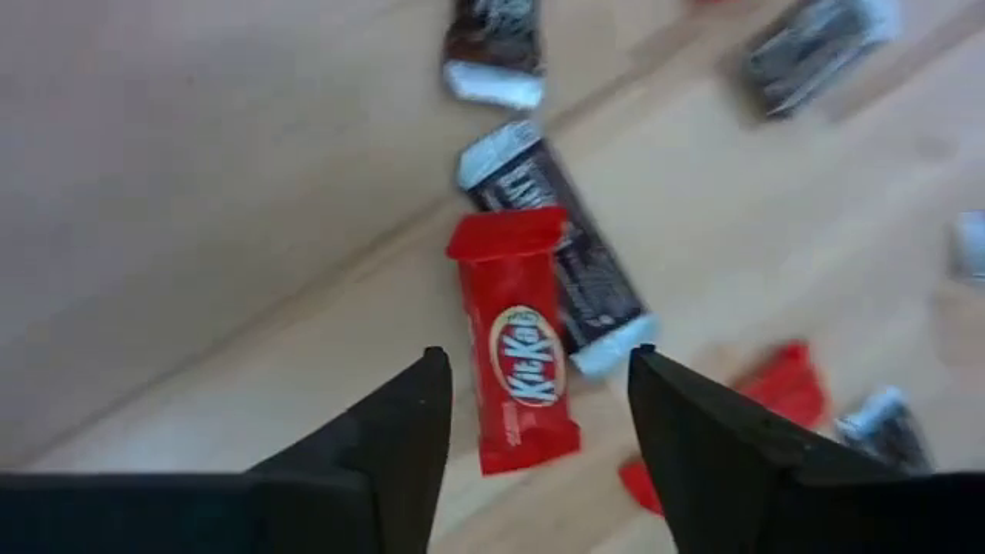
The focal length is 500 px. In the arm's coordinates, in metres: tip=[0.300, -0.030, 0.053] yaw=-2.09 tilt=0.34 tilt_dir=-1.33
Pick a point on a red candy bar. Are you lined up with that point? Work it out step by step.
Red candy bar: at (504, 240)
Where the gripper would land: (491, 326)
Error right in the picture ≈ 0.003 m
Error up in the picture ≈ 0.027 m
Picture right, in the arm's axes = (cos(yaw), sin(yaw)) = (cos(-2.09), sin(-2.09)) = (-0.496, -0.868)
Picture up, in the arm's axes = (-sin(yaw), cos(yaw)) = (0.868, -0.496)
Move = error right × picture right + error up × picture up = 0.003 × (-0.496, -0.868) + 0.027 × (0.868, -0.496) = (0.022, -0.016) m
New position = tip + move = (0.300, -0.030) + (0.022, -0.016) = (0.322, -0.046) m
Distance to move = √(0.022² + (-0.016)²) = 0.027 m
Lined up (within 0.02 m)? 0.027 ≥ 0.02, so no
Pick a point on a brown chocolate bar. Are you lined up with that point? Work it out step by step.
Brown chocolate bar: at (494, 66)
Where the gripper would land: (491, 326)
Error right in the picture ≈ 0.004 m
Error up in the picture ≈ 0.080 m
Picture right, in the arm's axes = (cos(yaw), sin(yaw)) = (cos(-2.09), sin(-2.09)) = (-0.496, -0.868)
Picture up, in the arm's axes = (-sin(yaw), cos(yaw)) = (0.868, -0.496)
Move = error right × picture right + error up × picture up = 0.004 × (-0.496, -0.868) + 0.080 × (0.868, -0.496) = (0.067, -0.043) m
New position = tip + move = (0.300, -0.030) + (0.067, -0.043) = (0.367, -0.073) m
Distance to move = √(0.067² + (-0.043)²) = 0.080 m
Lined up (within 0.02 m)? 0.080 ≥ 0.02, so no
